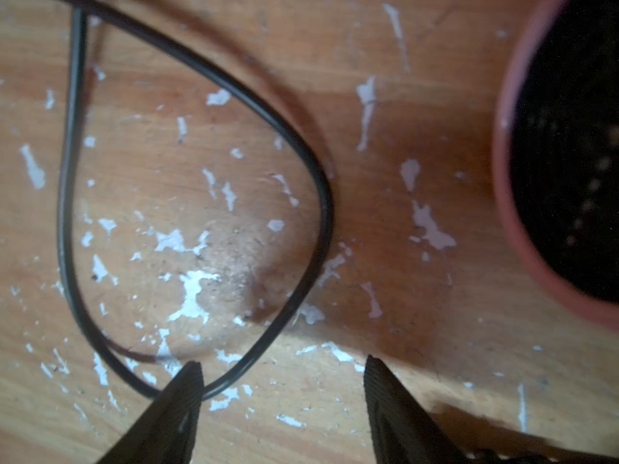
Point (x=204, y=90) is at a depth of 9.4 centimeters.
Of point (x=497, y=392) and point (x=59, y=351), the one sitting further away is point (x=59, y=351).
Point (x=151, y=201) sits 10.8 centimeters from the camera.
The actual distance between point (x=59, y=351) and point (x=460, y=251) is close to 21.1 centimeters.
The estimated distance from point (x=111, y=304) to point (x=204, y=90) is 11.0 centimeters.
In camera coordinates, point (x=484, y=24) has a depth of 8.1 centimeters.
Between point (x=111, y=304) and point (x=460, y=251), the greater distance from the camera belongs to point (x=111, y=304).
